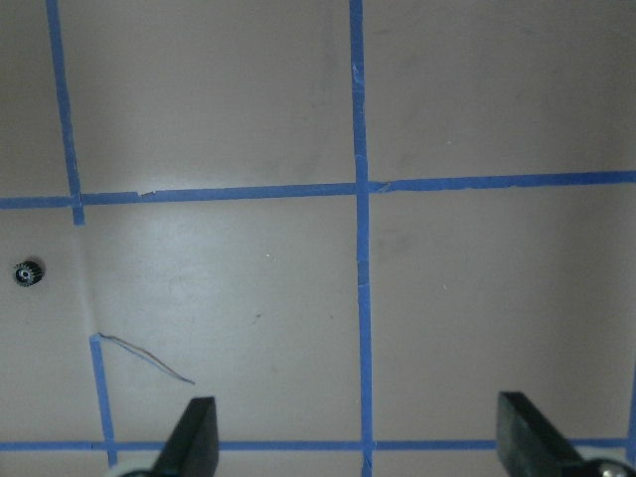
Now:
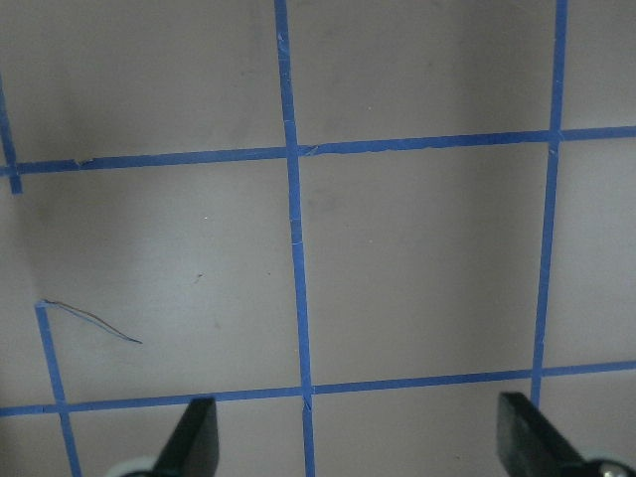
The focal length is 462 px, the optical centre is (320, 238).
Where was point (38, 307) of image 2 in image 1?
[93, 341]
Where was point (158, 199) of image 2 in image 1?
[219, 234]
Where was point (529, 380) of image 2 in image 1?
[621, 450]
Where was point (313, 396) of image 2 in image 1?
[374, 452]
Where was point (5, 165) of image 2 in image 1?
[69, 196]
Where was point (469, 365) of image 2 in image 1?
hidden
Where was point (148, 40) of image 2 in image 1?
[217, 70]
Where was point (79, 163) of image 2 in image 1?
[141, 195]
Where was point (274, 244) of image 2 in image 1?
[339, 286]
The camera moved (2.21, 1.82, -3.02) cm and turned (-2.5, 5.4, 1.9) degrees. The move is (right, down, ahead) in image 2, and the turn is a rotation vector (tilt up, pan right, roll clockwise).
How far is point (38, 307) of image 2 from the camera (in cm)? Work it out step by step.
In image 1: (93, 341)
Lens distortion: small
Corrected for the turn = (93, 341) rotated by (2.5, -5.4, -1.9) degrees = (42, 333)
Parallax in y = 333 - 307 = 26 px
Pixels from centre = 333 - 238 = 95 px
Depth = (focal length · move down - pixels from centre · move ahead) / parallax = (462 · 1.82 - 95 · (-3.02)) / 26 = (840.84 - (-286.9)) / 26 = 1127.74 / 26 = 43.4 cm
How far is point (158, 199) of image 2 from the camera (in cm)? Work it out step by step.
In image 1: (219, 234)
Lens distortion: small
Corrected for the turn = (219, 234) rotated by (2.5, -5.4, -1.9) degrees = (172, 218)
Parallax in y = 218 - 199 = 19 px
Pixels from centre = 218 - 238 = -20 px
Depth = (focal length · move down - pixels from centre · move ahead) / parallax = (462 · 1.82 - (-20) · (-3.02)) / 19 = (840.84 - 60.4) / 19 = 780.44 / 19 = 41.1 cm
